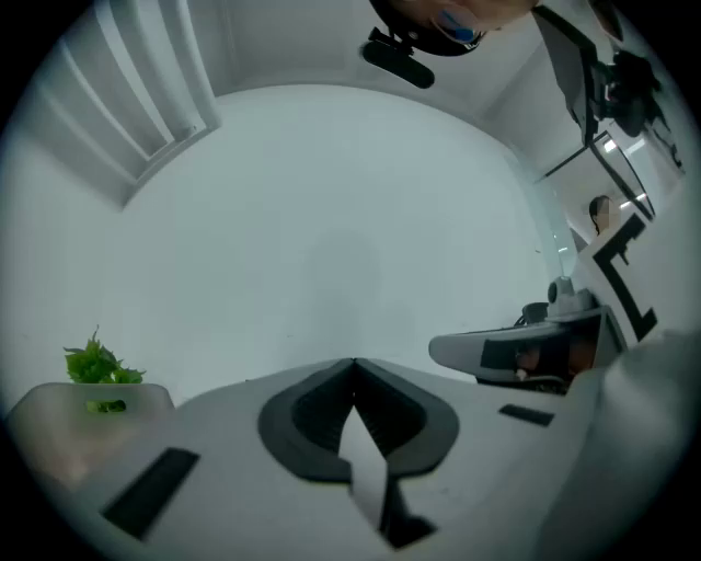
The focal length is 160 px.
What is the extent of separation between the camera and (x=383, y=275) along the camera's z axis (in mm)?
484

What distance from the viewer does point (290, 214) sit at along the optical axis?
0.481 m

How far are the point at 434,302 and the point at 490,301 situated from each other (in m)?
0.270

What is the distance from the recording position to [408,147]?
23.86 inches

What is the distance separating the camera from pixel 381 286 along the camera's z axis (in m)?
0.476

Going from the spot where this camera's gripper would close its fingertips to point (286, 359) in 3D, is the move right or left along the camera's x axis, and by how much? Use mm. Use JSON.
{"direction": "left", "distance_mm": 178}

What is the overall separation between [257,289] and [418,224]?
1.808 ft

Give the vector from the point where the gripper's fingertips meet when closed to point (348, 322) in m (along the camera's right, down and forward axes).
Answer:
(-0.012, 0.067, 0.334)

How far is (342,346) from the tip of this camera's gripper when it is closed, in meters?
0.345

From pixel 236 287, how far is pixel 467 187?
97.6 centimetres

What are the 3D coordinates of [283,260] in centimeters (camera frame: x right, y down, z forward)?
(-19.2, -5.3, 45.0)

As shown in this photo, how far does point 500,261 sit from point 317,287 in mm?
743

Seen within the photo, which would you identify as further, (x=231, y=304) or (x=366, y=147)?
(x=366, y=147)

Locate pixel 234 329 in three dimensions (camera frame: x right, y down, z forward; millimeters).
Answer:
(-317, 139, 392)

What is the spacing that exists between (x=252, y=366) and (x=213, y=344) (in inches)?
5.28

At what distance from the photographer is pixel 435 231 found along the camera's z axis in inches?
21.17

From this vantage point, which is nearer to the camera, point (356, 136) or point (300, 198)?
point (300, 198)

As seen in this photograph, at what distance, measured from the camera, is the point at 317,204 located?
500 mm

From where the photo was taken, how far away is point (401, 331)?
459 millimetres

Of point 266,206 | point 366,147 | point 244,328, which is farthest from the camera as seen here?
point 366,147

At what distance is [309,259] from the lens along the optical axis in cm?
46.3

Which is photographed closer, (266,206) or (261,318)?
(261,318)

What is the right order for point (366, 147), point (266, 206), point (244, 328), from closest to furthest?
point (244, 328) → point (266, 206) → point (366, 147)

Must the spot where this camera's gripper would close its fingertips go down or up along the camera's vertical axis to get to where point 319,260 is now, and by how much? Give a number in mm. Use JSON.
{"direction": "up", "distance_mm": 106}

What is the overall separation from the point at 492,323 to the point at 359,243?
1.909 feet

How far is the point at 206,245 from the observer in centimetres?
41.9

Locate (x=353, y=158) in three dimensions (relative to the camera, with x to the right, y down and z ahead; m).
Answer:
(0.011, -0.466, 0.558)
